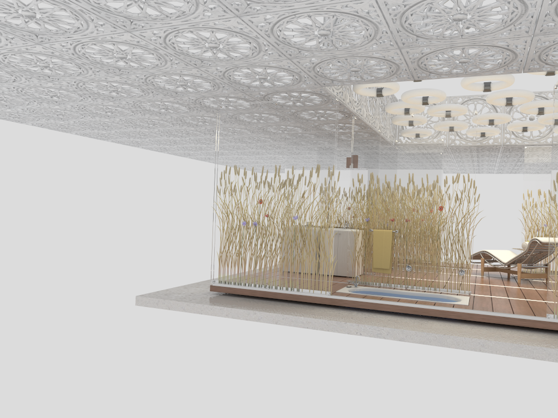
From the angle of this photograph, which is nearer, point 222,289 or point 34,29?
point 34,29

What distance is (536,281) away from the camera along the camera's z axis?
28.5 ft

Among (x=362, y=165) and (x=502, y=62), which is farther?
(x=362, y=165)

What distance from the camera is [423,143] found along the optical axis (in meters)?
7.11

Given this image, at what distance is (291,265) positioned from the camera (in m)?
6.54

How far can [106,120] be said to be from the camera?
9.76 metres

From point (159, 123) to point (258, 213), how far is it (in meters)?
4.21

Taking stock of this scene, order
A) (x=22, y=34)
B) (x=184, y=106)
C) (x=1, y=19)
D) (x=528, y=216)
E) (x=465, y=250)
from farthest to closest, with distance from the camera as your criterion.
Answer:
(x=528, y=216) → (x=184, y=106) → (x=465, y=250) → (x=22, y=34) → (x=1, y=19)

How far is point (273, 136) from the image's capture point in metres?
6.68

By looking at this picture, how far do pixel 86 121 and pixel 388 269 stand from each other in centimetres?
677

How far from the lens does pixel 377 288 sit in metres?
7.09

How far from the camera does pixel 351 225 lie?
7.50m

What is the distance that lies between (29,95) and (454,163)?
6672mm

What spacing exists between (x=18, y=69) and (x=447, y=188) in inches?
237

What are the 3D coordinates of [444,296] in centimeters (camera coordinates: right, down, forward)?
(230, 121, 670)

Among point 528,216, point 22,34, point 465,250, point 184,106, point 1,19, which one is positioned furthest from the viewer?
point 528,216

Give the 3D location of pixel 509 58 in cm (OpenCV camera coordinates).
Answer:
(245, -160, 512)

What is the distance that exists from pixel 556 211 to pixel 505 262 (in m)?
3.52

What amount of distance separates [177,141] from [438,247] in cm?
767

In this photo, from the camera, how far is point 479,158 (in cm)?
1372

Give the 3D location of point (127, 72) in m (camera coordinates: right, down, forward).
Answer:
(-1.95, -1.76, 6.21)

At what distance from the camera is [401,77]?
19.5 ft

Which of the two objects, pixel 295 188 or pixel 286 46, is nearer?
pixel 286 46
